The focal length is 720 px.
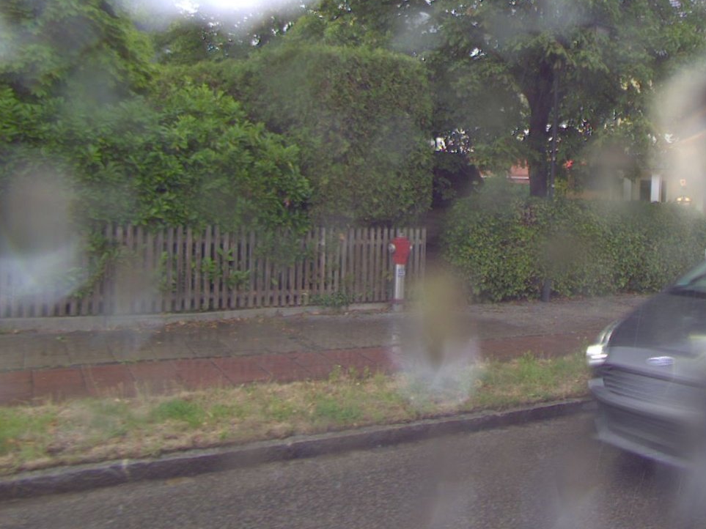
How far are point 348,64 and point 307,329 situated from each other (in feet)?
10.7

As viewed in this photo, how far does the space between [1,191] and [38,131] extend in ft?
2.23

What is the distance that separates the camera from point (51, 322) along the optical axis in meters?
8.08

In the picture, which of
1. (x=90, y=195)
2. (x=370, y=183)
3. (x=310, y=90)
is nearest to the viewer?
(x=90, y=195)

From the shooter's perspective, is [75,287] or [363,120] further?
[363,120]

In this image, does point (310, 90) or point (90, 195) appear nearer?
point (90, 195)

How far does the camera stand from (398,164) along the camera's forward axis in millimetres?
9770

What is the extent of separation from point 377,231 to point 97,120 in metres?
3.80

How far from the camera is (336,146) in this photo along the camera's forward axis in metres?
9.23

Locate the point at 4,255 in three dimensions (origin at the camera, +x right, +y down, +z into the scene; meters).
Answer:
(-3.47, -0.10, 7.84)

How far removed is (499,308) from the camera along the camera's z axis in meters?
10.1

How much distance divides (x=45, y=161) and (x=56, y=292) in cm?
134

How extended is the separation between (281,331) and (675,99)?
6790mm

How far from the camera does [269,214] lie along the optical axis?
29.9ft

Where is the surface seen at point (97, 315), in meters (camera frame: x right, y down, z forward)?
(-2.72, 0.52, 8.27)

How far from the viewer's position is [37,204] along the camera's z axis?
786cm

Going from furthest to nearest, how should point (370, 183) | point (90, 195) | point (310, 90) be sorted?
point (370, 183)
point (310, 90)
point (90, 195)

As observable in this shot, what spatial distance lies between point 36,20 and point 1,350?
10.5ft

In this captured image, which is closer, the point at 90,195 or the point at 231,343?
the point at 90,195

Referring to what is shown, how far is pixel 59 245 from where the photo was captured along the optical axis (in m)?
8.09

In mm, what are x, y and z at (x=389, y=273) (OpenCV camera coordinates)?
(531, 114, 10057)

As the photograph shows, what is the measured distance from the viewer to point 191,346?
8.76 meters

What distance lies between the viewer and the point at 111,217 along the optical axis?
830 cm
